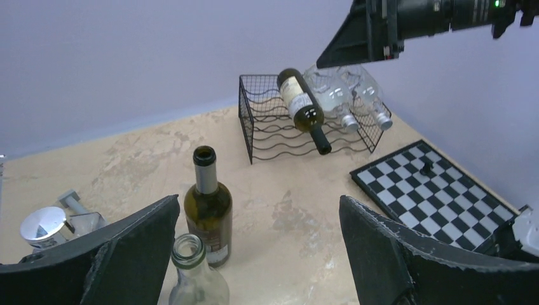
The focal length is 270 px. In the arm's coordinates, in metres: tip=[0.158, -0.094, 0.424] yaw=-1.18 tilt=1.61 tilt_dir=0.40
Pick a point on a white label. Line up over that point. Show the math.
White label: pixel (216, 257)
Spot straight below the gripper: below the picture
Gap right in the picture: about -0.054 m
Gap up in the picture: about 0.122 m
Picture right, in the arm's axes = (cos(yaw), sin(yaw)) = (cos(-1.18), sin(-1.18)) = (0.381, -0.925)
Picture up, in the arm's axes = (-sin(yaw), cos(yaw)) = (0.925, 0.381)
Move = gap right * picture right + gap up * picture up = -0.054 * (0.381, -0.925) + 0.122 * (0.925, 0.381) = (0.092, 0.096) m
New position = tip + move = (0.158, -0.094) + (0.092, 0.096) = (0.250, 0.002) m
Length of the move = sqrt(0.092^2 + 0.096^2) = 0.133 m
Lined up before moving (within 0.02 m)? 0.133 >= 0.02, so no
